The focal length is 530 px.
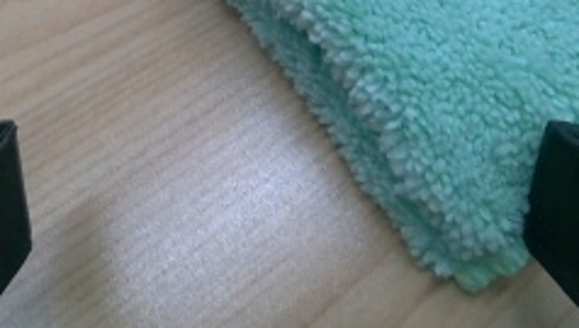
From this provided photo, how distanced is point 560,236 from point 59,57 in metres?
0.109

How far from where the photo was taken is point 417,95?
0.094 metres

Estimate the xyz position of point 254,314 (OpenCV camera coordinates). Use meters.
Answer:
(-0.007, 0.029, 0.103)

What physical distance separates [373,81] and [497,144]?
0.024 m

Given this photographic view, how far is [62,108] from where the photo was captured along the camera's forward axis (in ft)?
0.383

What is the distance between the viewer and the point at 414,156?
0.300 ft

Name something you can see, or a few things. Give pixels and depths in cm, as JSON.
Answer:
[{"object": "cloth", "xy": [507, 13], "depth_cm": 10.4}]

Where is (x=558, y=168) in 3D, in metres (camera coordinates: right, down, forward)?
(0.040, 0.001, 0.084)

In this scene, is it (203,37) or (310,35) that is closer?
(310,35)

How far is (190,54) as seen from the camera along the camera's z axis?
4.85 inches

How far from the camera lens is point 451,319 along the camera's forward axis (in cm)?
10.5

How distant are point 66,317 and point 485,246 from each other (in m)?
0.078

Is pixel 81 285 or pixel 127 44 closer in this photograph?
pixel 81 285

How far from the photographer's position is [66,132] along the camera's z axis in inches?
4.52

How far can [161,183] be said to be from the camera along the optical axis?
11.2 cm

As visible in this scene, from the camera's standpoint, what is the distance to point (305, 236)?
0.109 m

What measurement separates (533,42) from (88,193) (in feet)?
0.307
